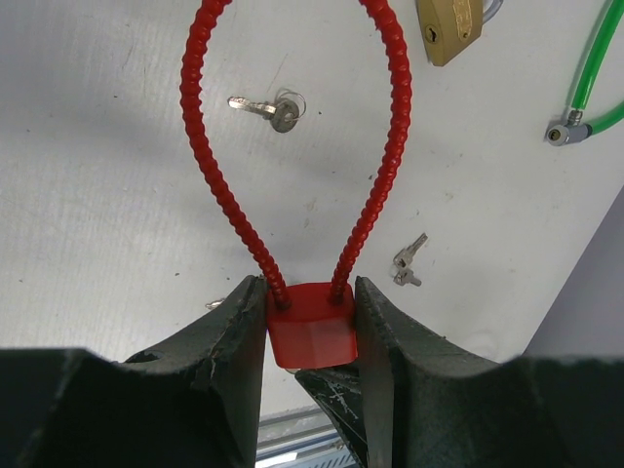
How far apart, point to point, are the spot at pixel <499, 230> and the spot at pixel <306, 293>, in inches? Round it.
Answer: My estimate is 14in.
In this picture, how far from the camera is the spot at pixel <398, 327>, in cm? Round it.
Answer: Approximately 9cm.
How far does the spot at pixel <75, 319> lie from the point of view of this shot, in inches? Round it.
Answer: Maybe 8in.
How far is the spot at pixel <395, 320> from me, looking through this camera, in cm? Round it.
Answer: 10cm.
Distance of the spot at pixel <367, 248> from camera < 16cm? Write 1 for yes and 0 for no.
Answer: 0
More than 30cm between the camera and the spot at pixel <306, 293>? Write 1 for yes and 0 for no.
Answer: 0
